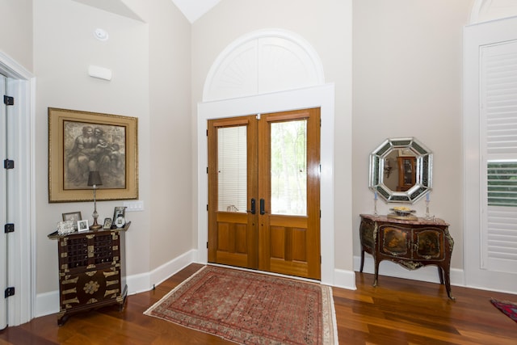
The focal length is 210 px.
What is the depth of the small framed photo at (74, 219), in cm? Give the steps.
Edges: (62, 218), (82, 218)
Real size ≈ 23.5 cm
Size in pixels = 82 - 62 = 20 px
Depth = focal length · real size / size in pixels = 210 · 23.5 / 20 = 246.8 cm
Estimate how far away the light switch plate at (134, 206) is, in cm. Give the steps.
Edges: (123, 205), (144, 204)
Real size ≈ 28.6 cm
Size in pixels = √((144 - 123)² + (205 - 204)²) = 21 px
Depth = focal length · real size / size in pixels = 210 · 28.6 / 21 = 286.0 cm
